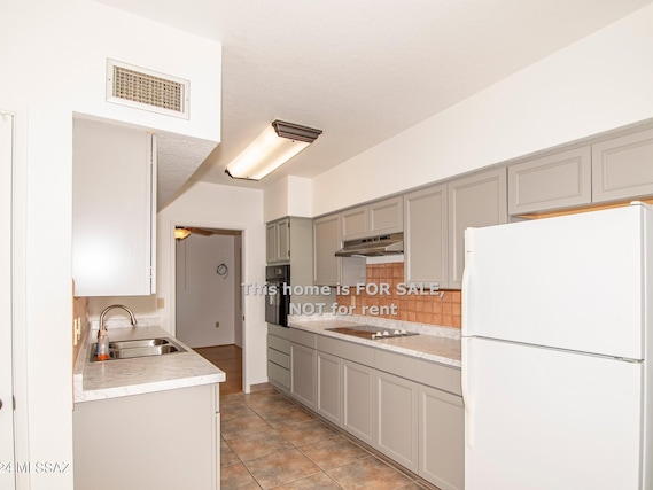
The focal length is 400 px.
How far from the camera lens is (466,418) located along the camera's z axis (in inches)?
77.4

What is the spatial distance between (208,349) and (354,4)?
24.3ft

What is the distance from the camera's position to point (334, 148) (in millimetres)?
3603

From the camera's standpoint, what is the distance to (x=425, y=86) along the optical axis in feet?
7.97

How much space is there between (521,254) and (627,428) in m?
0.73

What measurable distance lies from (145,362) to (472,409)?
1.85 meters

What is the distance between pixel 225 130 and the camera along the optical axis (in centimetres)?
315

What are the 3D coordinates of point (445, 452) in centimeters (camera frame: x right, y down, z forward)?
(73, 127, 240)

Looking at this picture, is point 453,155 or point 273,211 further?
point 273,211

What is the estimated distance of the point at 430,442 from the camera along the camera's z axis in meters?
2.51

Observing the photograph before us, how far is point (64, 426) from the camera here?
162cm

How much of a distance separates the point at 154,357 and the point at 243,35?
1.94 meters

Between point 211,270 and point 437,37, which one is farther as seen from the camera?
point 211,270

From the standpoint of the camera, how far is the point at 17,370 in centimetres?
154

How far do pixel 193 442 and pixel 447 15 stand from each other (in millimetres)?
2350

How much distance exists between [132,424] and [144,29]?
5.99 ft

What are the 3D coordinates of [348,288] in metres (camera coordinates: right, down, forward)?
(0.25, 0.50, 4.51)

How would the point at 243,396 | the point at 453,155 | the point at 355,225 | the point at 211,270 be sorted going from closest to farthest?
the point at 453,155 < the point at 355,225 < the point at 243,396 < the point at 211,270

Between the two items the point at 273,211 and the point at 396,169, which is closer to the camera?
the point at 396,169

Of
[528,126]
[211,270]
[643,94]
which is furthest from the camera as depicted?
[211,270]

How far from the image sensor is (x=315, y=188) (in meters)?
4.58

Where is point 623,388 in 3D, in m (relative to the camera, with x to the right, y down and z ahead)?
(1.05, 0.51, 1.37)

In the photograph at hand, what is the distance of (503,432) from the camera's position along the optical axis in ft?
5.82
